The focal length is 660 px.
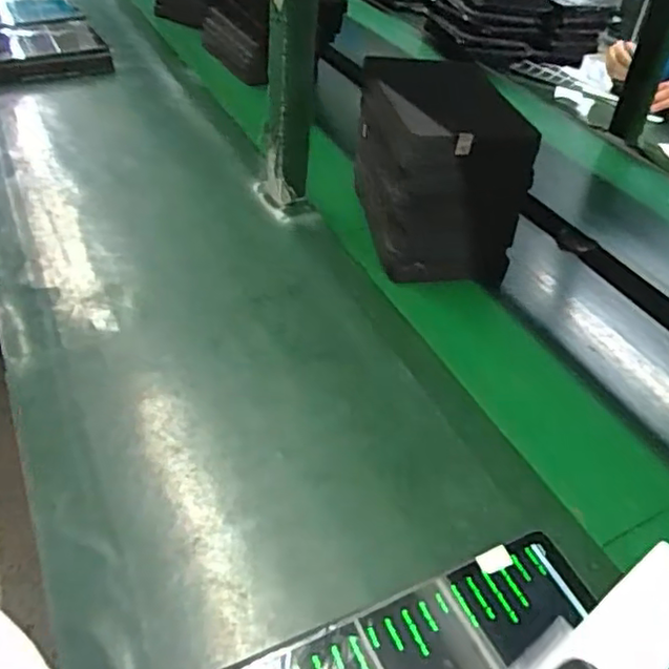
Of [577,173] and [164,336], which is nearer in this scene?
[164,336]

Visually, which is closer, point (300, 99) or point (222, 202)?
point (300, 99)

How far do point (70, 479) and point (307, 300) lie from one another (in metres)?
0.305

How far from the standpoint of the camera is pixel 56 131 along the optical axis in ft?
3.174

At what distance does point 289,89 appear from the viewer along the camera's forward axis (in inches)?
30.30

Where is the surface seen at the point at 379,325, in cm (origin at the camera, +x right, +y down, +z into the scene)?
(5.1, -1.1, 72.9)

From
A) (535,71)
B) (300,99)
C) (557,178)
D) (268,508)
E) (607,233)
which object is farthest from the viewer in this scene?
(535,71)

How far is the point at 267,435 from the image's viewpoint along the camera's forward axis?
2.065 ft

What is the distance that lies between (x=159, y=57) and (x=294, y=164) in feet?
1.547

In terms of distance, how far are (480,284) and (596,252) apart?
7.98 inches

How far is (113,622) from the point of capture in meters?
0.487

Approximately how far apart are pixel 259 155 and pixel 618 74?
910mm

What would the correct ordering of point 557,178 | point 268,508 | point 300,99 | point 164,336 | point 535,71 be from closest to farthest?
point 268,508
point 164,336
point 300,99
point 557,178
point 535,71

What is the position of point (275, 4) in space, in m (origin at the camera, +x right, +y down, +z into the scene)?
(-0.064, -0.360, 0.702)

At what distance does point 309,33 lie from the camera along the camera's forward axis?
0.711 m

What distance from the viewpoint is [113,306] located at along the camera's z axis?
717 millimetres

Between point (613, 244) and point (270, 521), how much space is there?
2.242ft

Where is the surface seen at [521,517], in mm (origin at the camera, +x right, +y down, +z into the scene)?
(160, 156, 565)

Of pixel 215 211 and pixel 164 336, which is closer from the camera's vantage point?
pixel 164 336

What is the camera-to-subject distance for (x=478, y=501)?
58.2cm

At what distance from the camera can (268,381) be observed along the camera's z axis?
674 millimetres

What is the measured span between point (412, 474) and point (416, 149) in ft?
1.124

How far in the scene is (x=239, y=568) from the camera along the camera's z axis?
532 millimetres
